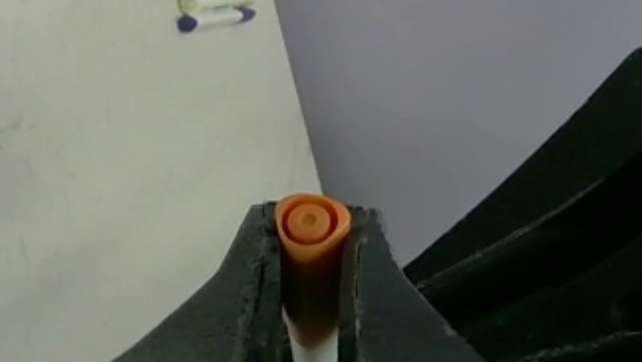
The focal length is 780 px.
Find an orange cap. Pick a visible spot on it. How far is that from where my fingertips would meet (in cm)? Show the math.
Where the fingertips would meet: at (333, 219), depth ~ 14.8 cm
Orange cap: at (313, 223), depth ~ 12.6 cm
Forward = object depth - fingertip depth = 12.6 - 14.8 = -2.2 cm
Right of the fingertips ~ -0.2 cm
Down from the fingertips ~ -0.3 cm
Total distance = sqrt(forward**2 + right**2 + down**2) = sqrt((-2.2)**2 + (-0.2)**2 + (-0.3)**2) = 2.2 cm
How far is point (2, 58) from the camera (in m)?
0.38
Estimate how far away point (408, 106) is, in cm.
80.0
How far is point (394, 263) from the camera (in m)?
0.11
